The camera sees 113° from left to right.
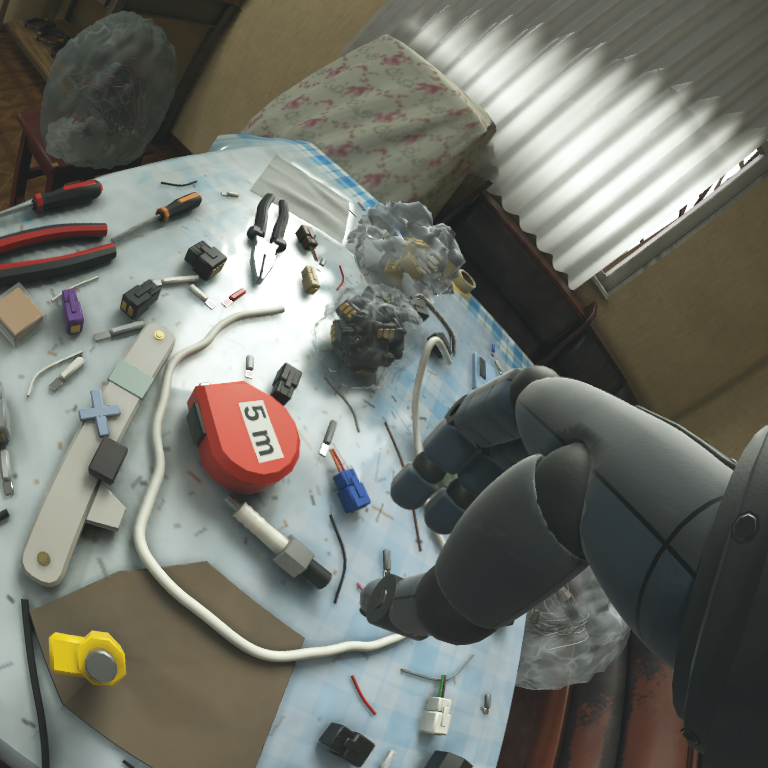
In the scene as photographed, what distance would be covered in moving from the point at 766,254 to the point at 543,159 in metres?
0.897

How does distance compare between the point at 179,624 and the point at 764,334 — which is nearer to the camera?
the point at 179,624

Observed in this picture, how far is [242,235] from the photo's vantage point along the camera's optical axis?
1.176 ft

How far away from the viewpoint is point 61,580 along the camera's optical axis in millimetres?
126

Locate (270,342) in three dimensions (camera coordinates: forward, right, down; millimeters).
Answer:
(314, -95, -35)

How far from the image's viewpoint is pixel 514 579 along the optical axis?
0.065 meters

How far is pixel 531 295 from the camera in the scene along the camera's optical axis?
44.13 inches

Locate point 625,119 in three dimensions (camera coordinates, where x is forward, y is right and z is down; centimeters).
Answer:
(82.1, 73.0, -80.0)

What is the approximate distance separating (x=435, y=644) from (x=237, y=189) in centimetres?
50.1

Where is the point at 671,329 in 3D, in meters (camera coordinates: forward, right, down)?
(1.132, 1.043, -0.198)

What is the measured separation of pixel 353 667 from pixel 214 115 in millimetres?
1925

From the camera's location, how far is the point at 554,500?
0.063 metres

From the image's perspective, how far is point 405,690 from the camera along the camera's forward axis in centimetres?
22.0

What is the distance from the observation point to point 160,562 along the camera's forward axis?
175mm

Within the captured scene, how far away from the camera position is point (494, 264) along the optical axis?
1.114 meters

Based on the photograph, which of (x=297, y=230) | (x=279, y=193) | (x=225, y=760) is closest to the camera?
(x=225, y=760)

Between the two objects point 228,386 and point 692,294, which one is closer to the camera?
point 228,386

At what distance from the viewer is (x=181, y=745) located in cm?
11.7

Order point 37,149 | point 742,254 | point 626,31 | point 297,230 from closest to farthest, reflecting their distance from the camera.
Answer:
point 297,230 < point 37,149 < point 626,31 < point 742,254

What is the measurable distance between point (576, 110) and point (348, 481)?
1.212m

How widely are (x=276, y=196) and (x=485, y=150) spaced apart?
0.881m

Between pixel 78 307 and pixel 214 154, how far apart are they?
0.316 meters
